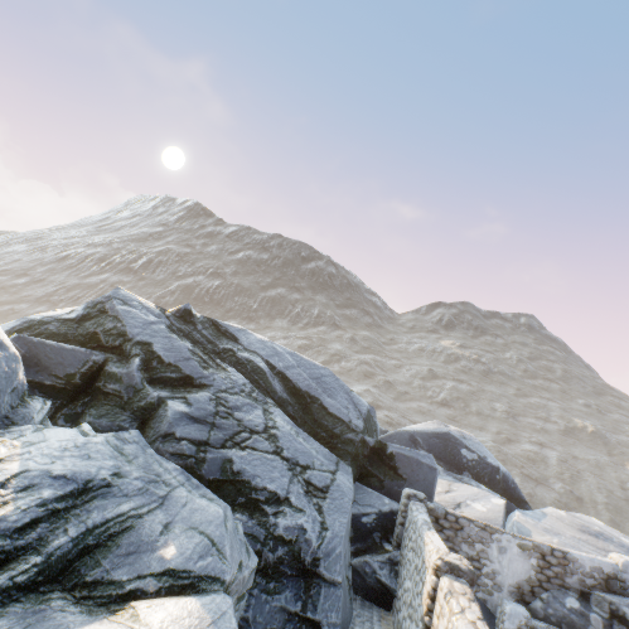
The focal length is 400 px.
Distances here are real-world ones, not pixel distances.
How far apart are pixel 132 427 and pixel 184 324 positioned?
5.52 metres

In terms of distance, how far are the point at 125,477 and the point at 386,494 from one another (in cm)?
1079

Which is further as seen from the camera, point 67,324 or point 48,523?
point 67,324

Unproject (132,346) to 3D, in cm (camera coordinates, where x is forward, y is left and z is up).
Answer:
(1297, 600, -105)

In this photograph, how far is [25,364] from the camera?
466 inches

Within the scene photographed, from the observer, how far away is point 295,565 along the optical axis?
9839 millimetres

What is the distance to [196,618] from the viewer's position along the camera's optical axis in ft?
17.4

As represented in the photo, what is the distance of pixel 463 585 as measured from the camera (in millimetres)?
7269

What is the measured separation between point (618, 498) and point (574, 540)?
114 ft

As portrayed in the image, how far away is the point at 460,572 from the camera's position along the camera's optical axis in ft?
24.8

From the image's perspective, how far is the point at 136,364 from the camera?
12464mm

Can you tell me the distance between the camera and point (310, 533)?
10.1 metres

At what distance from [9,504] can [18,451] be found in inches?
60.2

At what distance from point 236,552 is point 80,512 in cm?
273

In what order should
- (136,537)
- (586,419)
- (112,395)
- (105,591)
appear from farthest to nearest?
1. (586,419)
2. (112,395)
3. (136,537)
4. (105,591)

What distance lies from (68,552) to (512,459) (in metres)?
48.5

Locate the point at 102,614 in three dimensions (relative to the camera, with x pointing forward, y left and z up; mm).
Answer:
(5169, 2720, -3831)

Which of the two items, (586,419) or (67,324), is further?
(586,419)

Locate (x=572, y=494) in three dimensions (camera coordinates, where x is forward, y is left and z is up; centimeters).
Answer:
(4182, -2507, -1763)

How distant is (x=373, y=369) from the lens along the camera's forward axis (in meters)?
66.6

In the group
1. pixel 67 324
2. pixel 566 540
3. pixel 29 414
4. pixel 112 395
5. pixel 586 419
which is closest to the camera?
pixel 29 414

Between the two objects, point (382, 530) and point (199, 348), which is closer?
point (382, 530)

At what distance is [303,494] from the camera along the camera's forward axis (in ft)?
36.2
